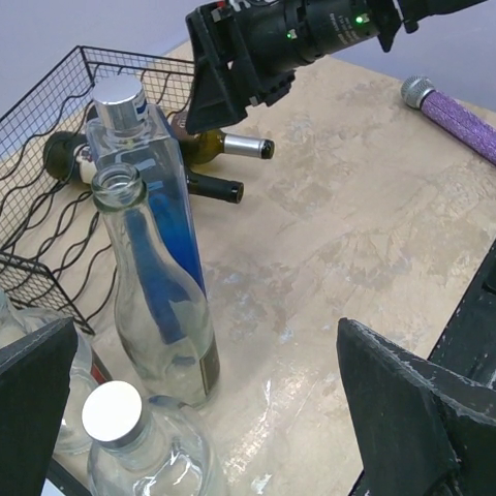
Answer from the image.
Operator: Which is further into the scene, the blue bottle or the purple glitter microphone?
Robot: The purple glitter microphone.
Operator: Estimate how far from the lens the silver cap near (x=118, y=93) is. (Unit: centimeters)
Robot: Approx. 28.7 cm.
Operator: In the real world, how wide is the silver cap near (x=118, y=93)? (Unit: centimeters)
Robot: Approx. 3.3 cm.
